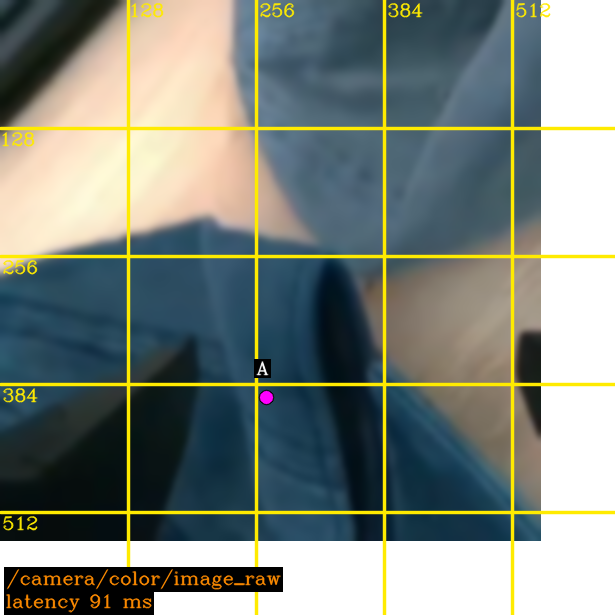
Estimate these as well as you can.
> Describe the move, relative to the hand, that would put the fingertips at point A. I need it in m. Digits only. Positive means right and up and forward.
(-0.019, -0.015, 0.004)
